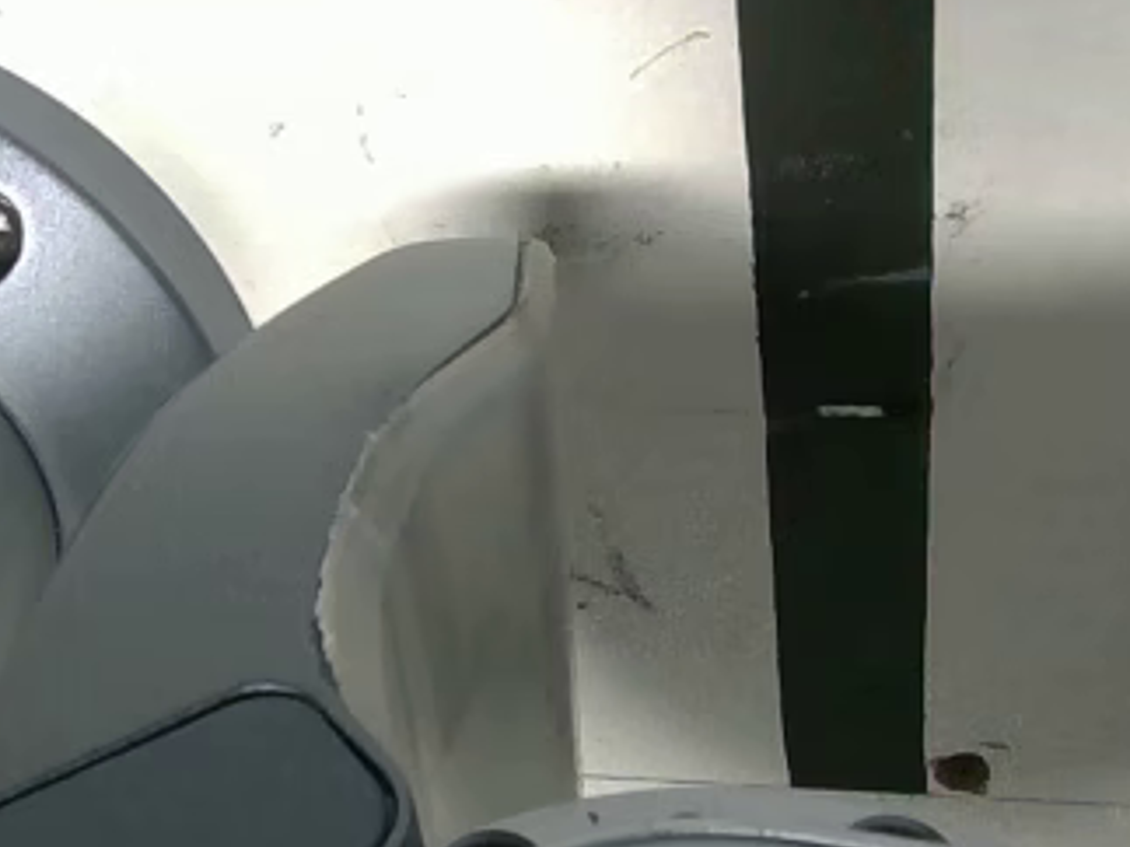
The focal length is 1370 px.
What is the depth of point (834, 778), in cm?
20.4
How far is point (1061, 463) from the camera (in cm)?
16.6
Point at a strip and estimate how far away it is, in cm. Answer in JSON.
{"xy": [841, 208], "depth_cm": 15.3}
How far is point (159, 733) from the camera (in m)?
0.074
